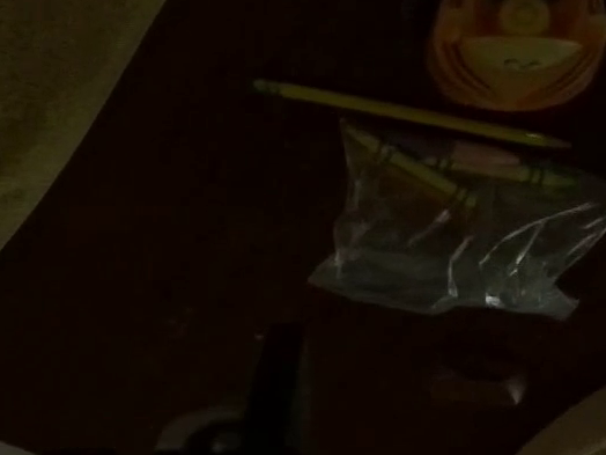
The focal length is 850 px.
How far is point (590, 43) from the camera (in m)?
0.350
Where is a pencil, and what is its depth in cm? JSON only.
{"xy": [411, 116], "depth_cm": 44.0}
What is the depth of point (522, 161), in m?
0.455
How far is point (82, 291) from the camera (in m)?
0.549
